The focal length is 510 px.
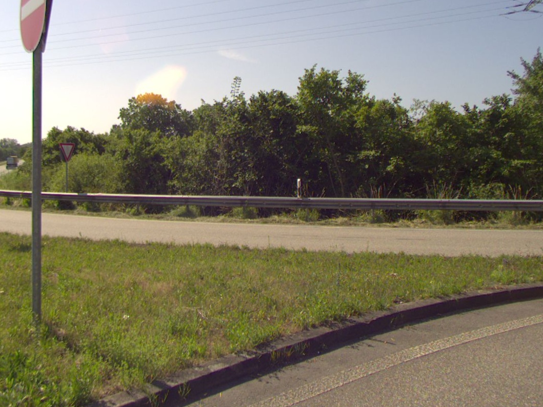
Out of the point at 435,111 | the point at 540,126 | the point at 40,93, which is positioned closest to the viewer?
the point at 40,93

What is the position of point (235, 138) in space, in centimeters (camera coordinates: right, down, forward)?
(-174, -300, 2427)

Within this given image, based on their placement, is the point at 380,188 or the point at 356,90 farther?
the point at 380,188

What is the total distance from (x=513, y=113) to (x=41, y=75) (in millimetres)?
25624

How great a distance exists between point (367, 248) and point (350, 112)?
1445 centimetres

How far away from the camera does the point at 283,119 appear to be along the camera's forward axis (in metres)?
23.0

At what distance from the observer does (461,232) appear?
45.7ft

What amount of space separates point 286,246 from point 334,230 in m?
4.48

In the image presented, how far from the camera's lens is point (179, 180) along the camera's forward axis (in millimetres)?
25357

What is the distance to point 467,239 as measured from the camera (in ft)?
40.3

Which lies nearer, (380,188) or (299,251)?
(299,251)

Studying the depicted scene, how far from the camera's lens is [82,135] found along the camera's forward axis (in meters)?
52.3

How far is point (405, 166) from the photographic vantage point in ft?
75.2

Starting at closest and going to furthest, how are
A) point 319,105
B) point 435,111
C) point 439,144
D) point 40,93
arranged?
point 40,93
point 319,105
point 435,111
point 439,144

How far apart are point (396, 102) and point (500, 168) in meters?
5.24

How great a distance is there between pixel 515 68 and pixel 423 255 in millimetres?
23702

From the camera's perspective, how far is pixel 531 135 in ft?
82.7

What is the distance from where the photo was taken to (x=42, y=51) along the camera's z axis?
4.02m

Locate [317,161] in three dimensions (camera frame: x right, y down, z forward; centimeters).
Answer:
(209, -193, 2460)

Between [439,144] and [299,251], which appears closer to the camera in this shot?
[299,251]

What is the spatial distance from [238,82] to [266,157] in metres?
3.62

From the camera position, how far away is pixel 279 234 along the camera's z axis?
42.5ft

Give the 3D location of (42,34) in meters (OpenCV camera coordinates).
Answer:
(-1.88, -1.34, 3.90)
